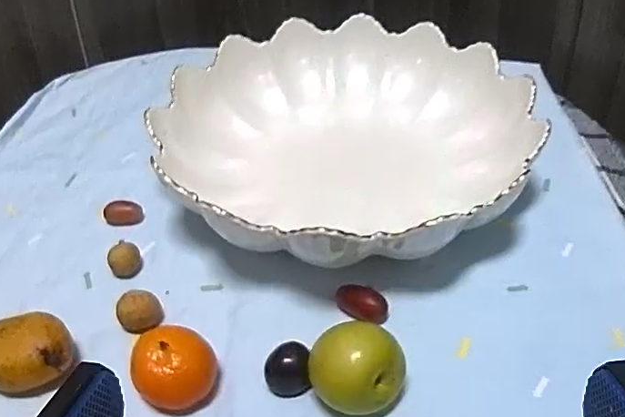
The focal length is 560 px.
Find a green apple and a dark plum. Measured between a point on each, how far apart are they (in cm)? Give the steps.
Green apple: at (356, 370), depth: about 25.7 cm
Dark plum: at (287, 368), depth: about 28.0 cm
Offset in the image plane: about 3.6 cm
Depth offset = 28.0 - 25.7 = 2.3 cm
Total distance = sqrt(offset in the image plane^2 + depth offset^2) = sqrt(3.6^2 + 2.3^2) = 4.3 cm
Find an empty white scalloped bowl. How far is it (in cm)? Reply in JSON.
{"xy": [513, 190], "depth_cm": 31.3}
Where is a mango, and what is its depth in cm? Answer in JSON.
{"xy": [19, 351], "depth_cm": 26.5}
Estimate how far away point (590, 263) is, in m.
0.35
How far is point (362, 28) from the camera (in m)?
0.50
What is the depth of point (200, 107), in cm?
43.4
